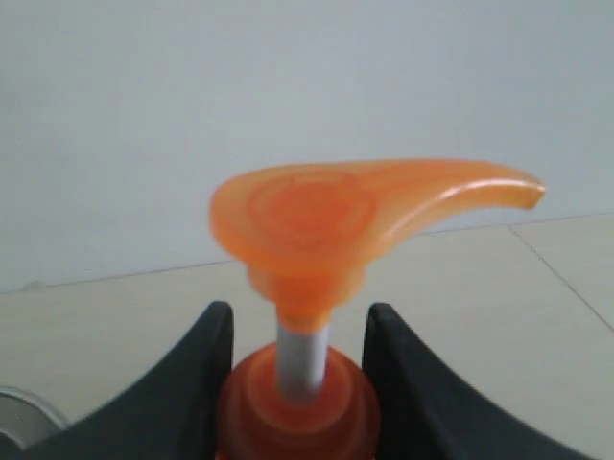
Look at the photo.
Looking through the camera, the spot at (193, 287) is about 556 mm away.
For the spot at (129, 107) versus the spot at (434, 286), the deeper object is the spot at (434, 286).
Relative to the camera, the spot at (156, 29) sits at a depth of 421 mm.
Seen from the camera, the spot at (376, 32) lies at a depth of 463 mm.
Measured from the camera, the spot at (297, 107) is 483 mm away.
The segment joining the spot at (434, 286) and the spot at (603, 283) has a length of 204 mm.
